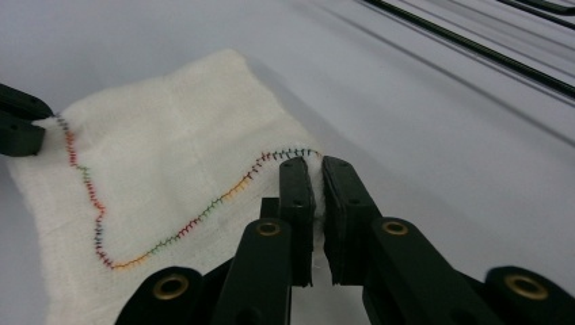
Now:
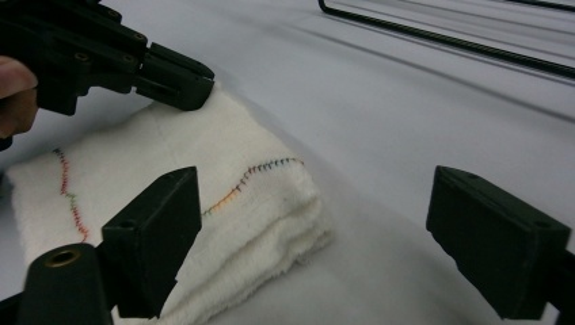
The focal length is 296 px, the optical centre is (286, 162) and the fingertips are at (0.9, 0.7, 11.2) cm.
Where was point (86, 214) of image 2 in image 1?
[101, 189]
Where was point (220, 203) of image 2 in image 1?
[231, 192]
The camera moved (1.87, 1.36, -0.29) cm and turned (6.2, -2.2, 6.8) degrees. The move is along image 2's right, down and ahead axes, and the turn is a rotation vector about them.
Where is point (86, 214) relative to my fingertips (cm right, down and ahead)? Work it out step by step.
In image 1: (101, 189)
Lens distortion: small
Corrected for the turn = (101, 189) rotated by (-6.2, 2.2, -6.8) degrees = (119, 242)
Parallax in x = 119 - 86 = 33 px
Pixels from centre = 119 - 286 = -167 px
Depth = (focal length * move right - pixels from centre * move ahead) / parallax = (296 * 1.87 - (-167) * (-0.29)) / 33 = (553.52 - 48.43) / 33 = 505.09 / 33 = 15.3 cm
Right of the camera ~ -10.5 cm
Down from the camera ~ 2.7 cm
Offset = (right, down, depth) - fingertips = (-10.5, 2.7, 15.3) - (0.9, 0.7, 11.2) = (-11.4, 2.0, 4.1) cm
Would the fingertips close on that exact spot? no
